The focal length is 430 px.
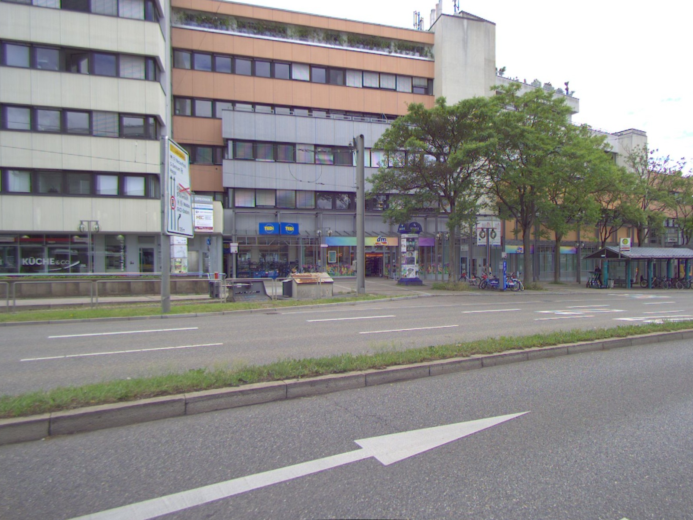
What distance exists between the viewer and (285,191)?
3628 cm

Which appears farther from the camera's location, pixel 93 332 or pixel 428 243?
pixel 428 243

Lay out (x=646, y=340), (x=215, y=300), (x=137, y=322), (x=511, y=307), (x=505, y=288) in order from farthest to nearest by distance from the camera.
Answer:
(x=505, y=288)
(x=215, y=300)
(x=511, y=307)
(x=137, y=322)
(x=646, y=340)

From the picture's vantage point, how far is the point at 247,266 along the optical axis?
125 ft

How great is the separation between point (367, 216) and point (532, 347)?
31.4 m

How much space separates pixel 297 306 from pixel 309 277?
3.71m

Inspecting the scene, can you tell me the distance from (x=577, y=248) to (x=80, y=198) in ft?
134

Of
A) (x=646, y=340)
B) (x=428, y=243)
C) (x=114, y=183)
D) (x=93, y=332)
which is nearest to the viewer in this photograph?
(x=646, y=340)

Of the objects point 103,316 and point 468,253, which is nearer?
point 103,316

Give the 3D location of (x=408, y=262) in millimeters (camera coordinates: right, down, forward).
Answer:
(4288, 193, 28962)

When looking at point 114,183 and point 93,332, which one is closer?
point 93,332

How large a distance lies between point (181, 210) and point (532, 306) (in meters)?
13.7

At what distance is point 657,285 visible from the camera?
35.6 metres

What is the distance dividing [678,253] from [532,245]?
39.3ft

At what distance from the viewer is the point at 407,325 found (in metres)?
10.8

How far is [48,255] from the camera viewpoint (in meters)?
32.1

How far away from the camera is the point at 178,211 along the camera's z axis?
14.9 m

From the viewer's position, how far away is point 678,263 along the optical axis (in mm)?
41471

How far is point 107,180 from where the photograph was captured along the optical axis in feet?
96.1

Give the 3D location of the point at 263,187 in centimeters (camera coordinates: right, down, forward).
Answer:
(-684, -582, 3589)

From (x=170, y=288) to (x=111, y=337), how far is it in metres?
12.7

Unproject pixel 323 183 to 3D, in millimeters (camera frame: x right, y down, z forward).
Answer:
(-1918, -6259, 36743)

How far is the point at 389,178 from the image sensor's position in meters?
26.6
